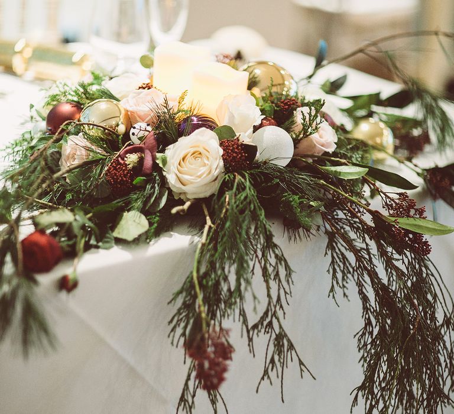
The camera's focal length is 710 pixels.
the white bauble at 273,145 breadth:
6.1 cm
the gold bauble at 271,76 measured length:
9.7 cm
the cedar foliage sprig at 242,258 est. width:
12.8 cm
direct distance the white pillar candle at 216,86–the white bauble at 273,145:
13.2 cm
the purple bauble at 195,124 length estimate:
5.2 cm
